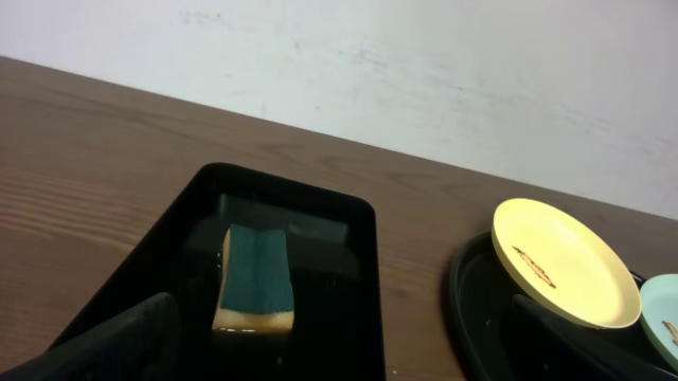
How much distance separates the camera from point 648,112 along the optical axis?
599 millimetres

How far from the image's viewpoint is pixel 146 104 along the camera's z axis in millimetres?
508

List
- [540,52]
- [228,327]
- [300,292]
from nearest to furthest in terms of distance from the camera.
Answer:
[228,327] → [300,292] → [540,52]

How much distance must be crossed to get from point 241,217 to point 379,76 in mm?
326

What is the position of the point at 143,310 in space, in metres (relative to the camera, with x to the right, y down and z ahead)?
(-0.047, 0.028, 0.080)

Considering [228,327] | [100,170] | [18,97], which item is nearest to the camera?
[228,327]

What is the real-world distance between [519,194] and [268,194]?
1.530ft

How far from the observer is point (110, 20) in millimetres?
485

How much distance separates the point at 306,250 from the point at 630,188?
70.8 centimetres

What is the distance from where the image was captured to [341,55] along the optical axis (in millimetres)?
525

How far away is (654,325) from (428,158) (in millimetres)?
376

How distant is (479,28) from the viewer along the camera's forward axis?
0.510 metres

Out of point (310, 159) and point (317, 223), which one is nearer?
point (317, 223)

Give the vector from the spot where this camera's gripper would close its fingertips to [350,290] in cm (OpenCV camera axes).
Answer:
(0.8, 5.7, 22.0)

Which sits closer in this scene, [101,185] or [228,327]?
[228,327]

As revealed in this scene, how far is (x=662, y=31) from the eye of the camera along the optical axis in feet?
1.730

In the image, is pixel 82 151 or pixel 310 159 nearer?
pixel 82 151

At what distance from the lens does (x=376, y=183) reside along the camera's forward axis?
0.502 meters

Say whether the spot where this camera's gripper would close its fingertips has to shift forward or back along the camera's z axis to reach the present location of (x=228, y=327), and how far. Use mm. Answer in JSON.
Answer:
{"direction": "forward", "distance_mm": 145}

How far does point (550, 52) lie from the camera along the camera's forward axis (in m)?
0.535

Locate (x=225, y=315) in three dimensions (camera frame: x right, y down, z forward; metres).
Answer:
(-0.081, 0.086, 0.237)

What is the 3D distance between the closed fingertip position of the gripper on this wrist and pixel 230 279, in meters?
0.178

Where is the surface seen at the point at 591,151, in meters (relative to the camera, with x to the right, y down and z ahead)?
(0.465, -0.073, 0.634)

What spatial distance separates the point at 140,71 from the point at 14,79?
152mm

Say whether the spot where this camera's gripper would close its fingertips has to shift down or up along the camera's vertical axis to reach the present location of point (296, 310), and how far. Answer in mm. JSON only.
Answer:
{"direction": "down", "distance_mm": 64}

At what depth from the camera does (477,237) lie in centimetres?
42.5

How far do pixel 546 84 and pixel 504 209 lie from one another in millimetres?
265
